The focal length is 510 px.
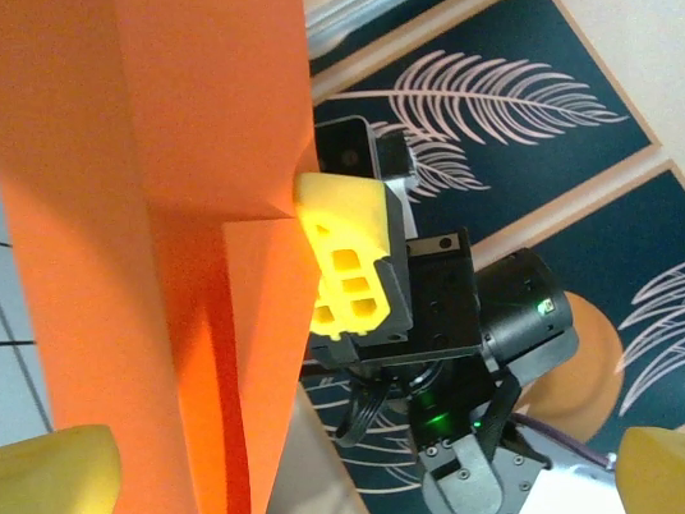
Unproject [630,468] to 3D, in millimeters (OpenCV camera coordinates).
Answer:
(52, 38, 88)

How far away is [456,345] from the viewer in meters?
0.205

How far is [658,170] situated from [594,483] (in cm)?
54.7

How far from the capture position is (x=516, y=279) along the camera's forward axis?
0.287 m

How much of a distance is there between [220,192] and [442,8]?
0.777 m

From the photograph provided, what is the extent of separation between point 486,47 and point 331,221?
702 millimetres

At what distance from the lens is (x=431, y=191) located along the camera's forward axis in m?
0.744

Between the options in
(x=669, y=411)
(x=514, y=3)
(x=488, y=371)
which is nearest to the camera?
(x=488, y=371)

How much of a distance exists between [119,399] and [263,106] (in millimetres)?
87

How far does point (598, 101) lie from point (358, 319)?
2.248 ft

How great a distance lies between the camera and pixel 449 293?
0.220 metres

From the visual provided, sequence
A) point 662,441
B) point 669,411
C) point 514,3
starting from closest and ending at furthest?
point 662,441 < point 669,411 < point 514,3

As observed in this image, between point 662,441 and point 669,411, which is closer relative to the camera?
point 662,441

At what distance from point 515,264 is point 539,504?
14.6cm

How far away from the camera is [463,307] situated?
21.4 centimetres

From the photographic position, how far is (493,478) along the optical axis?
0.274 meters

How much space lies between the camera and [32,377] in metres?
0.413

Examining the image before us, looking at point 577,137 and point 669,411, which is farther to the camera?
point 577,137

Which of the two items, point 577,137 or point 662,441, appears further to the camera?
point 577,137

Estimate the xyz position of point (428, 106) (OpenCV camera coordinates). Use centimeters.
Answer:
(13.1, -22.7, 76.6)

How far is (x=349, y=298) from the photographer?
186 millimetres

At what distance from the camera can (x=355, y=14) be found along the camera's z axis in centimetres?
79.2

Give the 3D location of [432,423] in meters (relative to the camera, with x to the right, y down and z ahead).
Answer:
(0.053, 0.098, 0.294)
